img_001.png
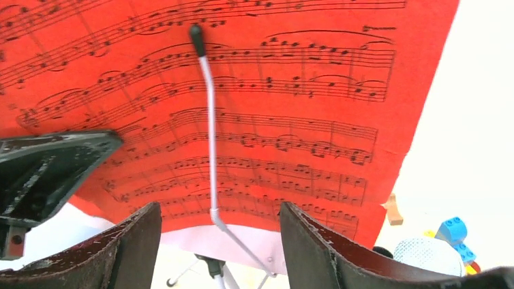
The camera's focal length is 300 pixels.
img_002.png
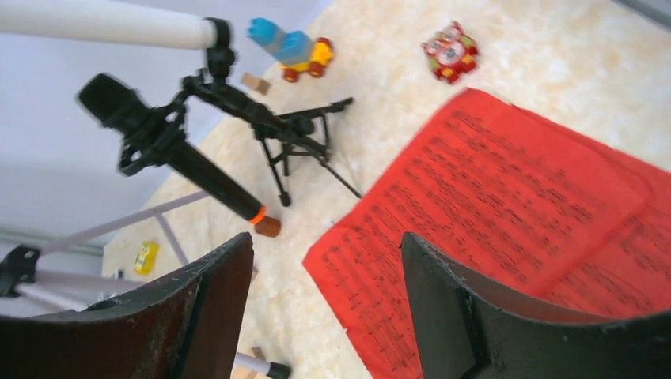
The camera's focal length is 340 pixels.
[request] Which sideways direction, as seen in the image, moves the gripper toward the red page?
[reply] right
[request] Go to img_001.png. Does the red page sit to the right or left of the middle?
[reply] left
